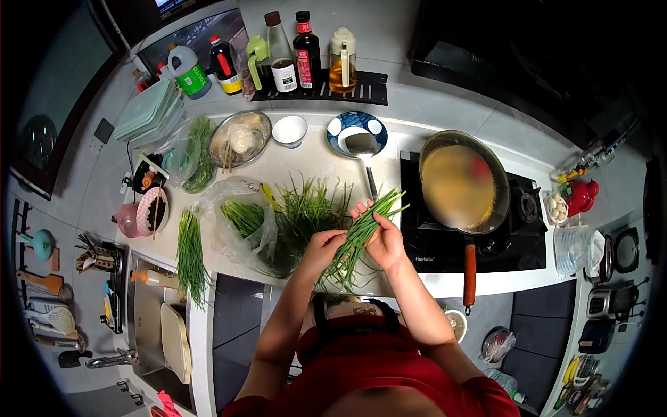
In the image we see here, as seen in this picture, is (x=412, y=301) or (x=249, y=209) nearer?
(x=412, y=301)

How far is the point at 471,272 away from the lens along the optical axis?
1.389ft

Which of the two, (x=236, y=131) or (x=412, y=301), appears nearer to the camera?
(x=412, y=301)

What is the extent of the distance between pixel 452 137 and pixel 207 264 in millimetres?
895

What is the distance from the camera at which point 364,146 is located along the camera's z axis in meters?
0.662

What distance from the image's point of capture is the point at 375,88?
1.849ft

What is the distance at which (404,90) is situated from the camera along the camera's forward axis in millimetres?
584

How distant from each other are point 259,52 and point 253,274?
654 millimetres

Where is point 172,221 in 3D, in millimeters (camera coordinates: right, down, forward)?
(-650, 43, 686)

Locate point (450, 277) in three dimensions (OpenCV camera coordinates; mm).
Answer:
(379, 218, 594)

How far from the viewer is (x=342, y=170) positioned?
72.2 cm

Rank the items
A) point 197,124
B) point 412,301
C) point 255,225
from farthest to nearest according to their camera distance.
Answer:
point 197,124
point 255,225
point 412,301

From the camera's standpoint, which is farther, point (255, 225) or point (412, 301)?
point (255, 225)

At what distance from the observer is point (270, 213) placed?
555 millimetres

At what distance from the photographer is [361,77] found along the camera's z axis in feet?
1.797

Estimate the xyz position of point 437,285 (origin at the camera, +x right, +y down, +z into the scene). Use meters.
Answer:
(0.327, 0.237, 0.591)

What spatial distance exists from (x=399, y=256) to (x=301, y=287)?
191 millimetres

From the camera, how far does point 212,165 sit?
0.688 meters

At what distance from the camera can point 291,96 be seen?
0.558 meters

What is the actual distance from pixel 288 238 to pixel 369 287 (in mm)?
283

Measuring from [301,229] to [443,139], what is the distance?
50.7 cm

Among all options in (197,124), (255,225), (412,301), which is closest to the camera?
(412,301)

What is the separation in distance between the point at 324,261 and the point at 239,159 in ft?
1.936
